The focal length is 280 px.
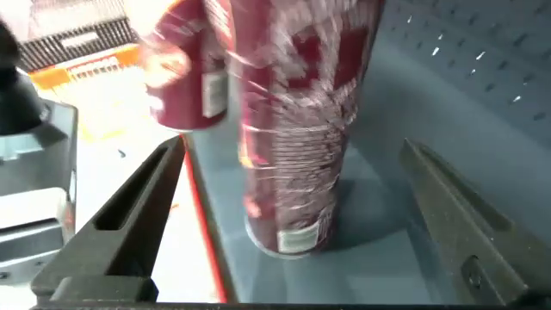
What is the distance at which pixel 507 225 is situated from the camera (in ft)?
0.253

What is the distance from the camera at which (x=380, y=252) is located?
0.211 meters

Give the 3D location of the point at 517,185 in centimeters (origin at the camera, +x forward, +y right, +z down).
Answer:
(24.3, 21.4, 2.7)

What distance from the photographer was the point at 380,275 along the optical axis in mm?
200

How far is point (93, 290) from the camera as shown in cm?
6.1

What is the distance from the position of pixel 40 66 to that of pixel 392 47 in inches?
29.63

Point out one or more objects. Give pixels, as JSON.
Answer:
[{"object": "can", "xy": [301, 129]}]

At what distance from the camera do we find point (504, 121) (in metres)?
0.276

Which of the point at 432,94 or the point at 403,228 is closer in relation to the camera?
the point at 403,228

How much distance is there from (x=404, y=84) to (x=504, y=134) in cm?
11.6

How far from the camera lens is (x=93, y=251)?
7.0 cm

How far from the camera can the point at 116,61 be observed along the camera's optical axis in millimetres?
710

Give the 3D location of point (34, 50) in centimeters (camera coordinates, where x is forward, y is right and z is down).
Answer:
(63.2, -53.2, -23.5)

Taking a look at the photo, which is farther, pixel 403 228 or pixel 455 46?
pixel 455 46

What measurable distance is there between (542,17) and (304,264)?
0.904 ft

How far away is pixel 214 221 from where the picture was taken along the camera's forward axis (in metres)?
0.234

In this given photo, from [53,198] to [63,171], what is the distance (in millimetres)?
50

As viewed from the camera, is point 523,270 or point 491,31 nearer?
point 523,270
